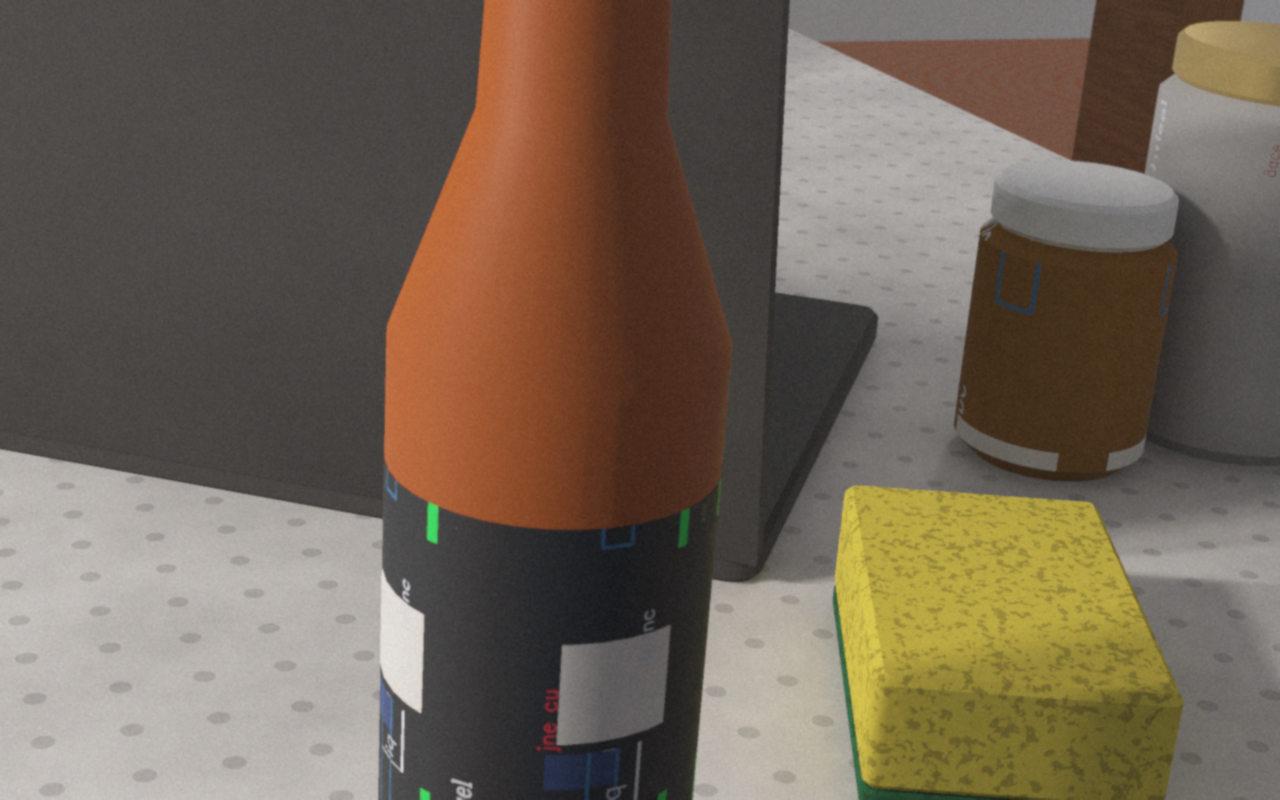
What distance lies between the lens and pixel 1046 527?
1.693ft

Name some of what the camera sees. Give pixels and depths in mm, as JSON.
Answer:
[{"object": "jar", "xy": [1067, 319], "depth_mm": 611}]

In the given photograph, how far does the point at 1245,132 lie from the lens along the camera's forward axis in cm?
61.8

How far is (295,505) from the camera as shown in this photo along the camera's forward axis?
1.911 ft

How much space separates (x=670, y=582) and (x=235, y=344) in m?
0.261

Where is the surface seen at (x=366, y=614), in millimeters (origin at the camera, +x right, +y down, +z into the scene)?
(-74, 58, 522)

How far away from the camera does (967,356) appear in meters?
0.645

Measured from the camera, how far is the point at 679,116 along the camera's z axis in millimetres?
474

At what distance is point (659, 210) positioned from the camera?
0.312 metres

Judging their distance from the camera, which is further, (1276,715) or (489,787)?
(1276,715)

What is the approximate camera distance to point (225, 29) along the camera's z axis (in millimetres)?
496

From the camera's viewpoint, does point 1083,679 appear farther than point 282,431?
No

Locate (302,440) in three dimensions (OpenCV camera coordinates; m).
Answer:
(-0.100, 0.012, 0.568)

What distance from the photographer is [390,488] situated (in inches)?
13.07

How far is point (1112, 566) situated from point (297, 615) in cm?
21.6

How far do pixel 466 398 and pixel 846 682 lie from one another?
0.215 m

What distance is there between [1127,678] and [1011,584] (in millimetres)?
48

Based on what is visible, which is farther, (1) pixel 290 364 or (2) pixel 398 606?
(1) pixel 290 364
